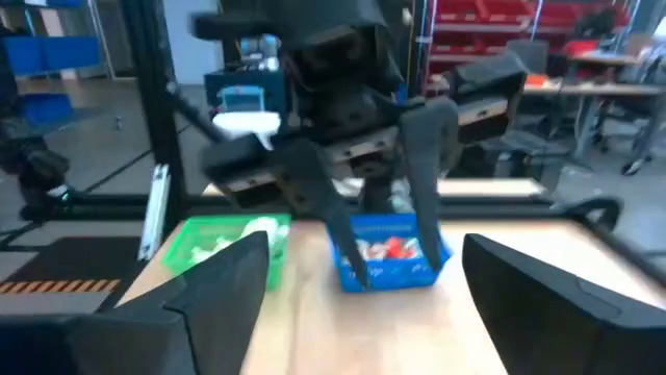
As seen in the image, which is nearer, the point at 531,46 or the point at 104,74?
the point at 531,46

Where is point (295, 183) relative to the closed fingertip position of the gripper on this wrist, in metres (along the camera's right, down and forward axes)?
(-0.032, -0.022, 0.078)

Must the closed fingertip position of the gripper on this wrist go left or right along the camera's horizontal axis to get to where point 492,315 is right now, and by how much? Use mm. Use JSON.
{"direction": "right", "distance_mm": 31}

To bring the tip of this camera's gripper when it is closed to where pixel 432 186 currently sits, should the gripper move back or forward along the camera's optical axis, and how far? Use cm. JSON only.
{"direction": "forward", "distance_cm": 6.5}

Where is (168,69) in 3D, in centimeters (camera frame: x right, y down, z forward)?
(-24.8, -18.0, 50.1)

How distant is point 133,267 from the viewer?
49.2cm

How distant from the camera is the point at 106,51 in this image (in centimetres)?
422.6

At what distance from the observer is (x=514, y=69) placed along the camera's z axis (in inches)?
7.30

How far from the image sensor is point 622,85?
2908 mm

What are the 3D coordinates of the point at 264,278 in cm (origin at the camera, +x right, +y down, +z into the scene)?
(-2.1, 2.7, 10.3)

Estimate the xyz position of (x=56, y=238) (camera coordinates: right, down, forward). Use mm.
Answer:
(-1650, 287, 1988)

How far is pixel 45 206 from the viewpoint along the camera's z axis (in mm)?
589

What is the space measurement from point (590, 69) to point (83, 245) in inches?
175.54

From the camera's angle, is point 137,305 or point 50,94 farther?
point 50,94

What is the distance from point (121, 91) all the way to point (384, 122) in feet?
18.385

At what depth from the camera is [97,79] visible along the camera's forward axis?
15.064ft

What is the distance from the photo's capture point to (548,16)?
140.06 inches

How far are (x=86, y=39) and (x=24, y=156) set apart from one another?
12.317 feet

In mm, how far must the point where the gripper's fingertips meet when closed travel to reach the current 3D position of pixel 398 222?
420

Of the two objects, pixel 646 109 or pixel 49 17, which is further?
pixel 49 17

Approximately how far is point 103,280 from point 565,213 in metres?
1.909

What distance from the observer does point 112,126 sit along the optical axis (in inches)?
153.67

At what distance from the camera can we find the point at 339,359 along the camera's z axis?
1.153ft

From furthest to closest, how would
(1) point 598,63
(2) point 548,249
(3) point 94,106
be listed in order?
1. (3) point 94,106
2. (1) point 598,63
3. (2) point 548,249

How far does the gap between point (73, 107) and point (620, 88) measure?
210.39 inches

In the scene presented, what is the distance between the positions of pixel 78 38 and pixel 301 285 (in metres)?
4.094

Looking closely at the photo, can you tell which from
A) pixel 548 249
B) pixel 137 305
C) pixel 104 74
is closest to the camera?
pixel 137 305
